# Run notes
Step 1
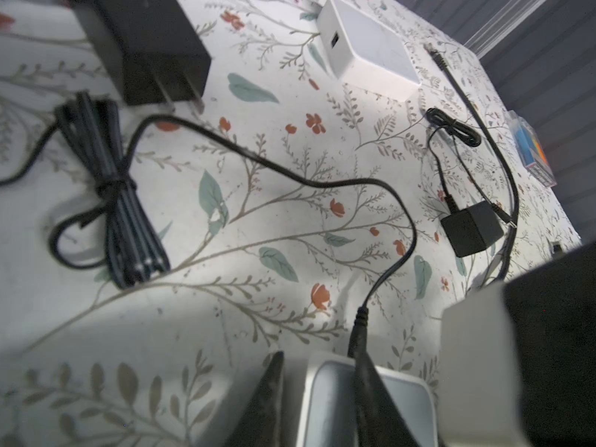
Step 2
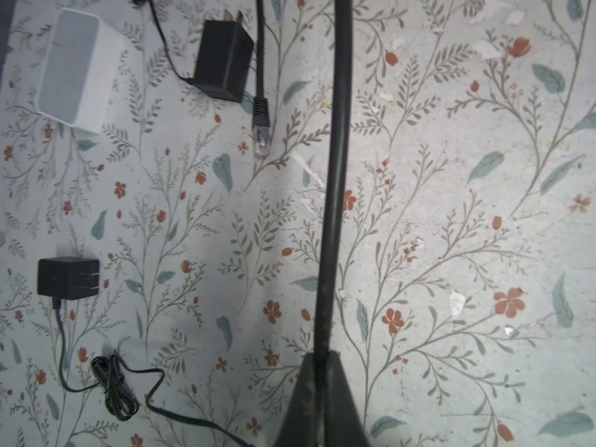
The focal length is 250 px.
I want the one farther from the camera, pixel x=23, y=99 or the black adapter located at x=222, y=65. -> Pixel x=23, y=99
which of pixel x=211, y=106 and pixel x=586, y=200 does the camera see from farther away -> Pixel x=211, y=106
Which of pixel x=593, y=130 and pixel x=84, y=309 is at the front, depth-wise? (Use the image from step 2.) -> Pixel x=593, y=130
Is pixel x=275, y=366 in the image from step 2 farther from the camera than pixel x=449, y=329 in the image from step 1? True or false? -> True
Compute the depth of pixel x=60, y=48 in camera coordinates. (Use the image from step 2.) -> 27.8 centimeters
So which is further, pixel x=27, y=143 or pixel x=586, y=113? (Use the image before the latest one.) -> Pixel x=586, y=113
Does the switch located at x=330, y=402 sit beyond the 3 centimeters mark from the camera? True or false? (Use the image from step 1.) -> True
